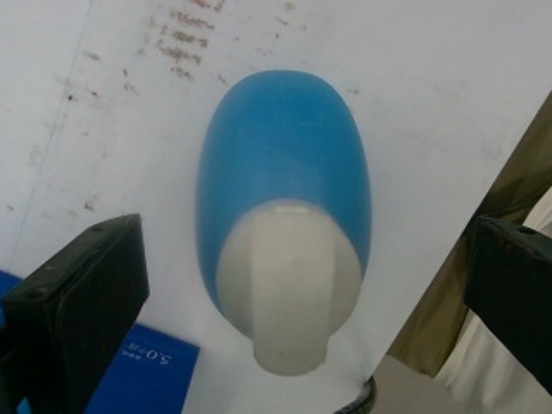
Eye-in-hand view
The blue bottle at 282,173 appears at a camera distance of 9.7 centimeters.
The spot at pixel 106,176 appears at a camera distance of 25.7 centimeters.
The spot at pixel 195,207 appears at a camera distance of 26.6 centimeters.
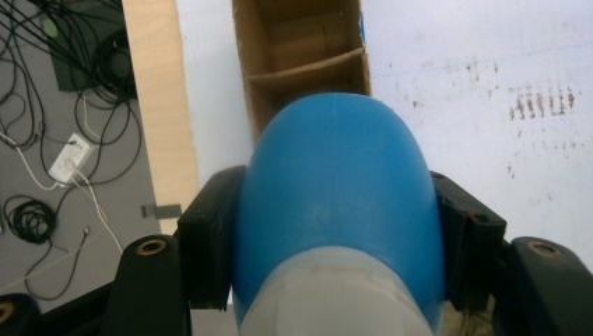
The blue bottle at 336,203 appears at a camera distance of 7.2 centimeters.
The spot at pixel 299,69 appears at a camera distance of 24.1 centimeters.
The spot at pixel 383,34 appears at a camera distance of 38.4 centimeters.
